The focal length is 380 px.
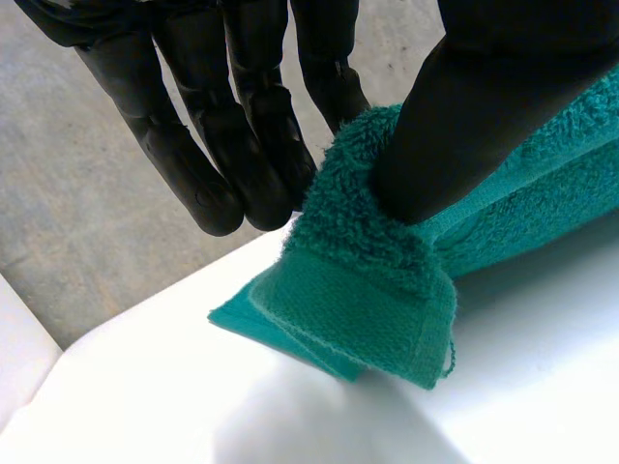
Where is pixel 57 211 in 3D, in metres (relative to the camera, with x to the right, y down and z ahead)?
(-0.358, -0.034, 0.533)

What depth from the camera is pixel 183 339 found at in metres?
0.389

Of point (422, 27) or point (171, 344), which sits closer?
point (171, 344)

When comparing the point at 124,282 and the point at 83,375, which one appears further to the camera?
the point at 124,282

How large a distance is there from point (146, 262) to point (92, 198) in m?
0.120

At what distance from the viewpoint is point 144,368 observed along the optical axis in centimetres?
36.9

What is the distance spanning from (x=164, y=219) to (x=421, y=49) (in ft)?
1.714

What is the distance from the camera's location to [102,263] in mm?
562

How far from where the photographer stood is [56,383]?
43.6 centimetres

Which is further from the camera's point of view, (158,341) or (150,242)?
(150,242)

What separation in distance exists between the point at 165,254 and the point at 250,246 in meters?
0.131

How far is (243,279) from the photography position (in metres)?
0.473

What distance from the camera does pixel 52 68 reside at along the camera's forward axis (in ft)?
1.644

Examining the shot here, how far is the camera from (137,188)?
0.560 metres

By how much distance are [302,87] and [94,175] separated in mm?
341

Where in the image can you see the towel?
[377,290]

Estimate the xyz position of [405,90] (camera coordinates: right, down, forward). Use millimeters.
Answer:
(168, -256, 668)

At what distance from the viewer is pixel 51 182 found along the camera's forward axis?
0.524m
